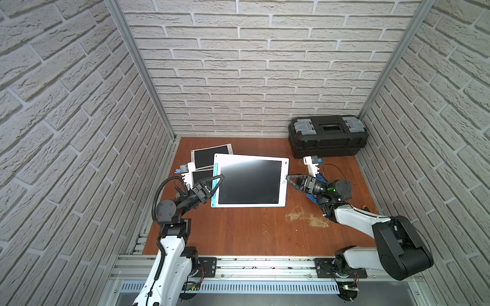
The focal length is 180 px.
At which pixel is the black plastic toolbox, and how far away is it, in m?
(332, 136), 1.030 m
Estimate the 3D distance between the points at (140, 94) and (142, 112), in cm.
8.6
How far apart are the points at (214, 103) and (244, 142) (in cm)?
30.7
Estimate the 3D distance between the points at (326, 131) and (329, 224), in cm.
48.2
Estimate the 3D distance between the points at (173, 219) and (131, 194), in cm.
46.8
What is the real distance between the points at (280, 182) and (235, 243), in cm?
35.6
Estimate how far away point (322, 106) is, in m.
1.10
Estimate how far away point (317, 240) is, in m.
0.83
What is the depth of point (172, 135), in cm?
123.5
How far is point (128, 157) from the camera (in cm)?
82.6
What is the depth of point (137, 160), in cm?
88.6
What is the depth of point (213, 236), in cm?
84.2
